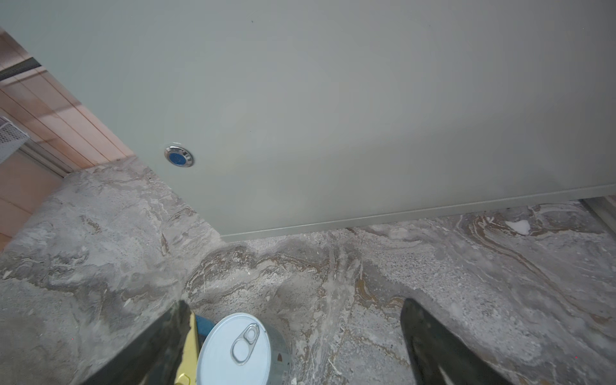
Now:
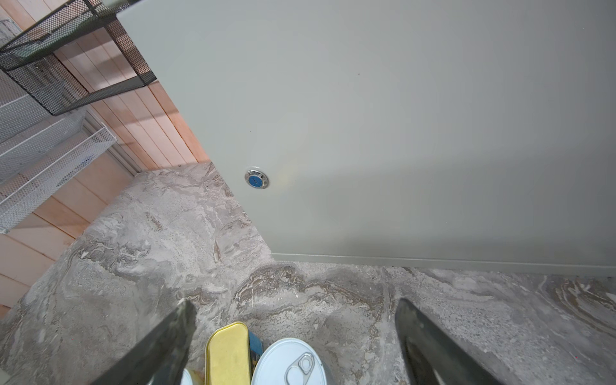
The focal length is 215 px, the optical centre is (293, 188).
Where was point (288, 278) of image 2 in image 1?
[239, 258]
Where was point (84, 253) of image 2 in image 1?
[6, 273]
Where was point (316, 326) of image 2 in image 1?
[268, 298]
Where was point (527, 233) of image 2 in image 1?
[441, 177]
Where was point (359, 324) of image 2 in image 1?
[308, 288]
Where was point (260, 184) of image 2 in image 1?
[183, 161]
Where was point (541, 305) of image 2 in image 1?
[457, 240]
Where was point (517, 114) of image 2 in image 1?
[410, 58]
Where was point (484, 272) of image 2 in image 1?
[414, 220]
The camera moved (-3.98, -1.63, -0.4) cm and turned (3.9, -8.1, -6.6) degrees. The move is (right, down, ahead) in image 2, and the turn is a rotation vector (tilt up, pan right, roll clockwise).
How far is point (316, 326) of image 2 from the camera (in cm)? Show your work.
Same point in image 1: (268, 298)
Lens distortion: small, but non-square pixels can throw off triangulation
Estimated depth ≈ 28.0 cm
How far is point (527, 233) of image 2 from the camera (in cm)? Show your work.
Same point in image 1: (441, 177)
Lens distortion: small
Without the rotation = (441, 177) rotated by (-3.9, 8.1, 6.6) degrees = (491, 212)
Disparity in x = 491 - 527 = -36 px
Pixels from centre = 491 - 293 = 198 px
Depth = (focal length · move right - pixels from centre · move ahead) / disparity = (215 · (-3.98) - 198 · (-0.4)) / (-36) = (-855.7 - (-79.2)) / (-36) = -776.5 / (-36) = 21.6 cm
